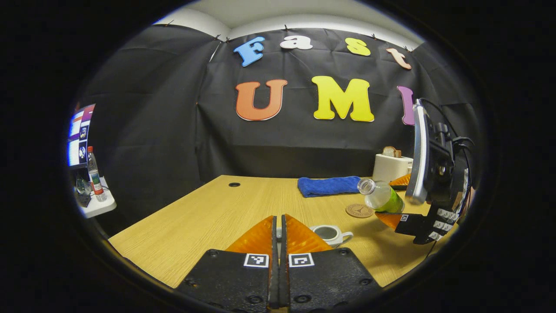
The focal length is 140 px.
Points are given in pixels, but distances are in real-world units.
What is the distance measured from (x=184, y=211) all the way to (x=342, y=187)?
54.7cm

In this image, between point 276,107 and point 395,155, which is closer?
point 395,155

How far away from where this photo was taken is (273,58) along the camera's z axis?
0.665 meters

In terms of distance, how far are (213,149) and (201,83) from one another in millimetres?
546

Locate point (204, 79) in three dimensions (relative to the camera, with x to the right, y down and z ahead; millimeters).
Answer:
(-507, -630, 700)

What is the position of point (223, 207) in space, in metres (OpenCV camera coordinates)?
(-0.168, 0.162, 0.374)

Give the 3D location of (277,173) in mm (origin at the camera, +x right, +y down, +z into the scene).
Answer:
(-4, 82, 731)

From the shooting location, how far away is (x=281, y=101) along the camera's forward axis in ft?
2.251

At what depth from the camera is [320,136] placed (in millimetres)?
665

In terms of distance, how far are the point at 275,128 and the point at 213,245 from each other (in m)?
0.634

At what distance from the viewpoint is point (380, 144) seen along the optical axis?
0.603 metres

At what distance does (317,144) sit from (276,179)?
11.31 inches

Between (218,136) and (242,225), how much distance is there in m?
0.620

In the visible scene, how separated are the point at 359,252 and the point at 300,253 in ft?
0.679

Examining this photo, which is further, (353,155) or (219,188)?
(353,155)

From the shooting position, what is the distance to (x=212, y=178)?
79.9cm

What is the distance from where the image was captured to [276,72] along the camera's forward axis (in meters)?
0.676

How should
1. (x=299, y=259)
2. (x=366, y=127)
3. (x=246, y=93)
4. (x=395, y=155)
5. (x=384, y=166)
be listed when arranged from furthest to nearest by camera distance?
(x=246, y=93), (x=366, y=127), (x=384, y=166), (x=395, y=155), (x=299, y=259)

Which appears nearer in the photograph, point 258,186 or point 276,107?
point 258,186

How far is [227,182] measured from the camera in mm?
624

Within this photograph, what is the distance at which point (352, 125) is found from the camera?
0.624 m

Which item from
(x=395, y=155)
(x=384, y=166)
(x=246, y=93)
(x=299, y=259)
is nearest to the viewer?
(x=299, y=259)

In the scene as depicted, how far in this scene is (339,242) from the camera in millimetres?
160
